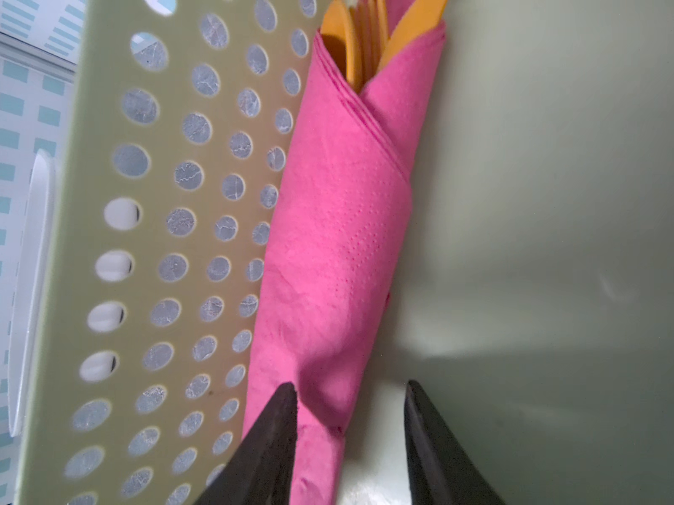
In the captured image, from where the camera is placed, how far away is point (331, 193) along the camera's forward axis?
0.091m

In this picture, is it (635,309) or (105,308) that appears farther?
(105,308)

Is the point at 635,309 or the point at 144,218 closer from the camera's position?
the point at 635,309

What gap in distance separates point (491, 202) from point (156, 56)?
10.9cm

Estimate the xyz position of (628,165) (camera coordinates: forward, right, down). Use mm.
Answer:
(64, 71, -20)

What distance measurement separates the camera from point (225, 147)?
0.104 meters

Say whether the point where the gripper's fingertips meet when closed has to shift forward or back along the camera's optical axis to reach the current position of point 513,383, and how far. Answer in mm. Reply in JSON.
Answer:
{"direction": "back", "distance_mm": 17}

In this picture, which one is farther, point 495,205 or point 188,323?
point 188,323

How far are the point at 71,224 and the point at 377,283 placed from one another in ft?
0.288

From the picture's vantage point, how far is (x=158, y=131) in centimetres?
9.0

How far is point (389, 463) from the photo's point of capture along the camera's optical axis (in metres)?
0.102

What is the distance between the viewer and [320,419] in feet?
0.312

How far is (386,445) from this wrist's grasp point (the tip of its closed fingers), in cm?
2.4

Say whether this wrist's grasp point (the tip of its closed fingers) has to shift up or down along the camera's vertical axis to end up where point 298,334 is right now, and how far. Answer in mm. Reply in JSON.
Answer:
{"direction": "up", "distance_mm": 21}

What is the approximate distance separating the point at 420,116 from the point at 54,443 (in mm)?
145

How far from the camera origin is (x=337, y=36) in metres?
0.095

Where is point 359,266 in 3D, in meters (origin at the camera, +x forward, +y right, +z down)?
(0.087, 0.007, 0.004)

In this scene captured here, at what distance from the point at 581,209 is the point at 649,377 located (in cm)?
3.9

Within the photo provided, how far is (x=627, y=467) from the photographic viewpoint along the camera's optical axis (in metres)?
0.064

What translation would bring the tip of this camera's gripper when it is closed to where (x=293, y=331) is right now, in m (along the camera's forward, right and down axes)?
(0.003, -0.018, -0.022)

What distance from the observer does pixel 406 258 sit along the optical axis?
0.102 metres

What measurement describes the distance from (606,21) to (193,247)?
0.451ft

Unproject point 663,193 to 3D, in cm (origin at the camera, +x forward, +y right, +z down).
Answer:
(6.0, 7.5, -1.3)

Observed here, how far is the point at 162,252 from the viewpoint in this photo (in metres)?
0.098

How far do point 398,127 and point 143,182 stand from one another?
81 millimetres
